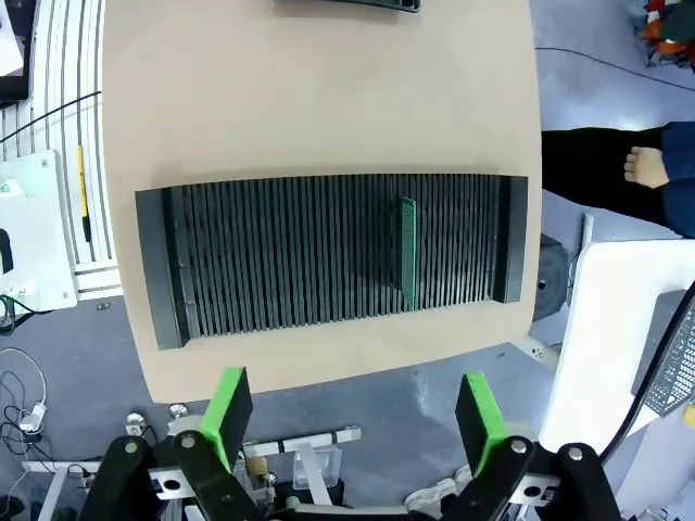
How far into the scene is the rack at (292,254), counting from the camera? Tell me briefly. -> Roughly 44.1 cm from the viewpoint.
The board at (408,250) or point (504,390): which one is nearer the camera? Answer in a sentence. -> It's the board at (408,250).
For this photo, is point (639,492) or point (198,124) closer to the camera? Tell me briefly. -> Going with point (198,124).
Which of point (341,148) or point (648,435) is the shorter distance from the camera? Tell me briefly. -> Looks like point (341,148).
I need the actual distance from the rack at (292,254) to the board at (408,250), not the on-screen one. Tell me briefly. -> Estimated: 13.3 cm.
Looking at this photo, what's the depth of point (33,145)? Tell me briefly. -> Roughly 43.6 cm.
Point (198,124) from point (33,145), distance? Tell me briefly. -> Around 32.1 cm.
